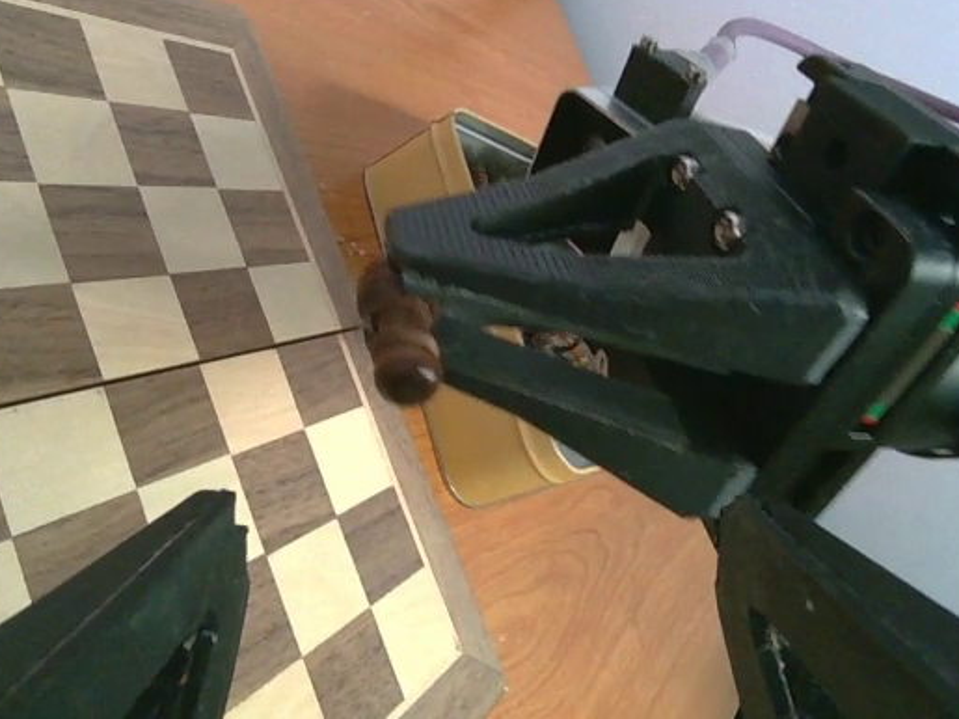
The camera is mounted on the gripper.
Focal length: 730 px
How far off is the board at (120, 336) from whoever took this picture? The camera is 197 millimeters from the board at (120, 336).
Which way should I jog the tool to line it up with the board at (120, 336), left or right? For the board at (120, 336), it's left.
